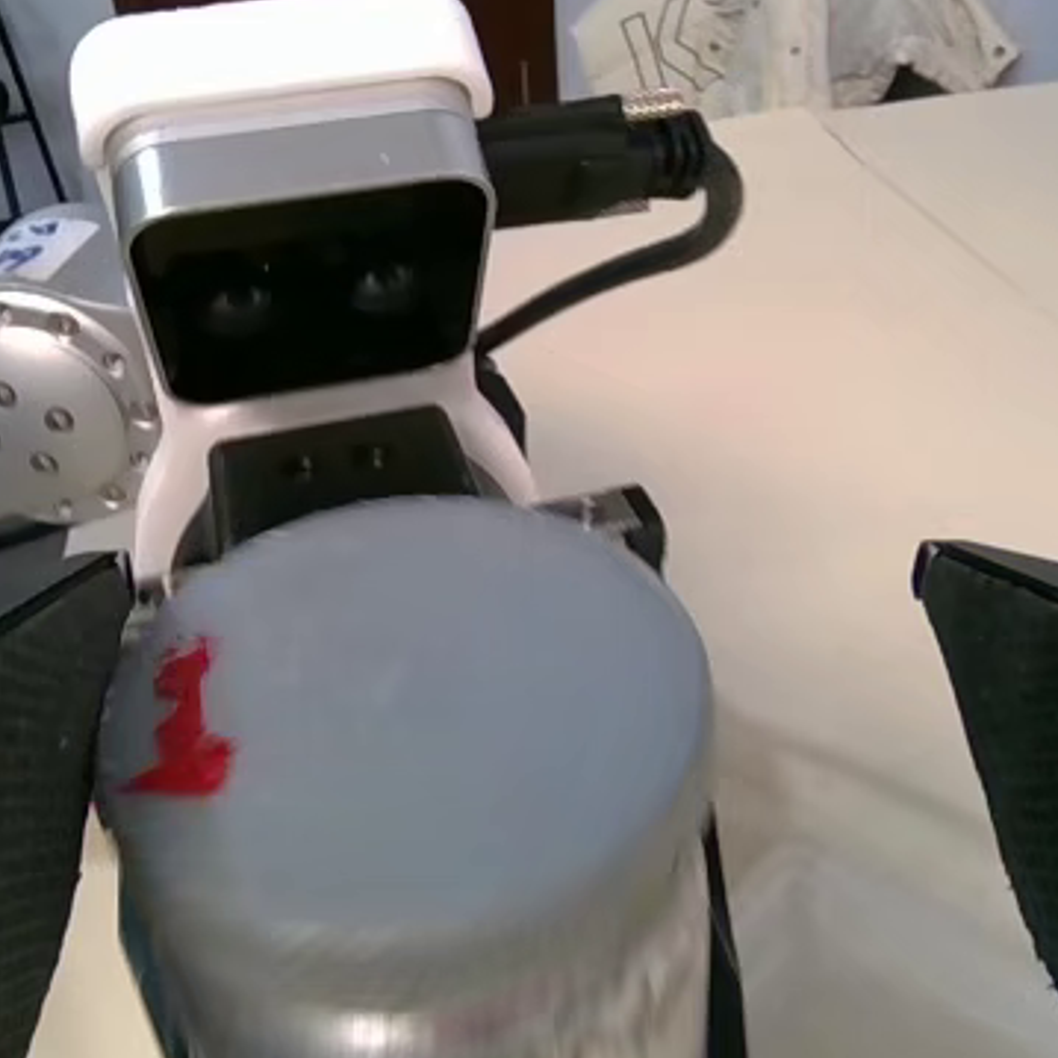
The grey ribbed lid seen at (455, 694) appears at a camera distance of 9.3 centimetres.
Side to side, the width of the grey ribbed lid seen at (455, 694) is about 4.7 centimetres.
